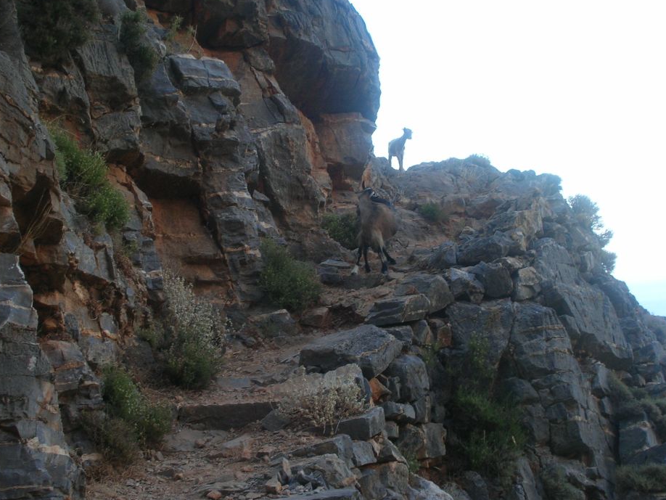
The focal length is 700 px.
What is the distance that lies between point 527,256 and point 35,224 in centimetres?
1059

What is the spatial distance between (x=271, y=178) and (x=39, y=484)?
11.7 metres

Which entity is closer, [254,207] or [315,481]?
[315,481]

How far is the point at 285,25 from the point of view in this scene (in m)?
19.6

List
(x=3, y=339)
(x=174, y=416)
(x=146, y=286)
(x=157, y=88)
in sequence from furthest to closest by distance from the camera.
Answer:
(x=157, y=88) > (x=146, y=286) > (x=174, y=416) > (x=3, y=339)

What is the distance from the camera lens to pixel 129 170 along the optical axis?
1336cm

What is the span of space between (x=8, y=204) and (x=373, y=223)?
32.0ft

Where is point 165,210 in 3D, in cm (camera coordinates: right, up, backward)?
(-348, 82, -1450)

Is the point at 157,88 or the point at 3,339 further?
the point at 157,88

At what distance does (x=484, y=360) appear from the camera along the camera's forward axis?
12856 millimetres

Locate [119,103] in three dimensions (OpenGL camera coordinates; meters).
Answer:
(-3.86, 2.65, -12.57)

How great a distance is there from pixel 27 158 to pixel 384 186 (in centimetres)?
1536

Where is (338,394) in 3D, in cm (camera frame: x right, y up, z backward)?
(7, -185, -897)

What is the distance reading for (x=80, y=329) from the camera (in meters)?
9.14

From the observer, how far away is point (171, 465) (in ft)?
27.5

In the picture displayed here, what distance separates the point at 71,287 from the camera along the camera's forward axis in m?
9.35

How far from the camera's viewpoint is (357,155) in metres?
21.6

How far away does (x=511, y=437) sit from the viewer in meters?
12.1

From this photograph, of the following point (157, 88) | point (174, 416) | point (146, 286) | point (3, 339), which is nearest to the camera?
point (3, 339)

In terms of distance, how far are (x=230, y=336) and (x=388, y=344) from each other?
3476 mm

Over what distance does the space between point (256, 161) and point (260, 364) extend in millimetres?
5737

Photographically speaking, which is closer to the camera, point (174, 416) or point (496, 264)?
point (174, 416)

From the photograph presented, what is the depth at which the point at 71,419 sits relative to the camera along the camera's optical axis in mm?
7982
